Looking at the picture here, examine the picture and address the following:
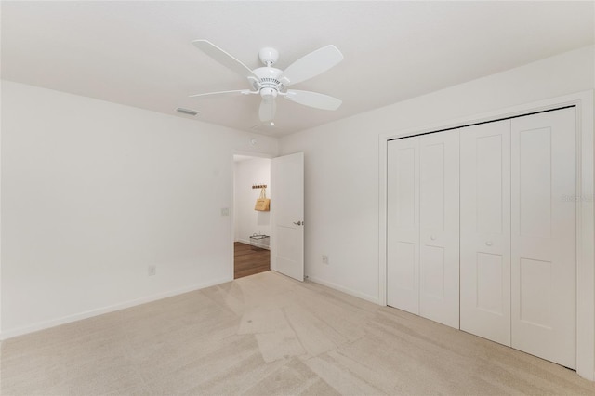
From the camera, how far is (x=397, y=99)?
9.07 ft

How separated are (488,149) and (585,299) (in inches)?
52.9

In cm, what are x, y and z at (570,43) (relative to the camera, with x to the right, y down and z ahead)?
(198, -112, 176)

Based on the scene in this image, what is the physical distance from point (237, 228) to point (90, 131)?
191 inches

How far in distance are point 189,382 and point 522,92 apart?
11.5 feet

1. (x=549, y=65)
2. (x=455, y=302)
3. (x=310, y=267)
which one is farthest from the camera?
(x=310, y=267)

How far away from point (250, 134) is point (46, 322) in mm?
3354

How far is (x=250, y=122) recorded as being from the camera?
3.54 metres

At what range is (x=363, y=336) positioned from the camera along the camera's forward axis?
2324 mm

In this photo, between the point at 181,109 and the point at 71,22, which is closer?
the point at 71,22

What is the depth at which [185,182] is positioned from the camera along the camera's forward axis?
344cm

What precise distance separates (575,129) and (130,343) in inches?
162

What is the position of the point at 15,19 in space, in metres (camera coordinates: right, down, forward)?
(-1.76, -1.11, 1.51)

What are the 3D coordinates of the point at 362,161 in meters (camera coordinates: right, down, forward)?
(0.85, -0.48, 3.21)

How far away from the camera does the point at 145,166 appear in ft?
10.2

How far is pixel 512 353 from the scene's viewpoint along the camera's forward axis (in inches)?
81.1

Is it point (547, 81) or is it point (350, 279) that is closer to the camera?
point (547, 81)

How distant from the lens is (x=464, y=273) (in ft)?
7.91

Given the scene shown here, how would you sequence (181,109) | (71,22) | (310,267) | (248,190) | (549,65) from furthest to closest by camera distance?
(248,190) → (310,267) → (181,109) → (549,65) → (71,22)

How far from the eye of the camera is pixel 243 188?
705cm

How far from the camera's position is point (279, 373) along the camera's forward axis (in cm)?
183

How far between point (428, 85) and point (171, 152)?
3.18 meters

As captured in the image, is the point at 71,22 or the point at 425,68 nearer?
the point at 71,22
